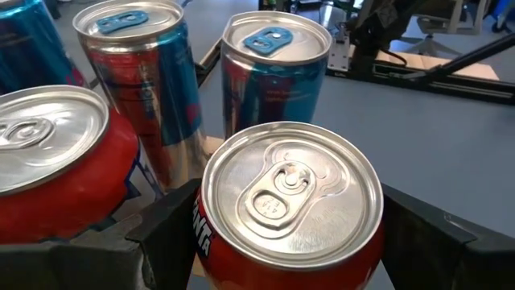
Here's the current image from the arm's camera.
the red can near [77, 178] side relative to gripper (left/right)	Left.
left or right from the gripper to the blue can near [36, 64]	Left.
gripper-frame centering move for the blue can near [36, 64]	Left: 144 mm / up: 49 mm.
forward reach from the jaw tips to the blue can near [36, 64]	65 mm.
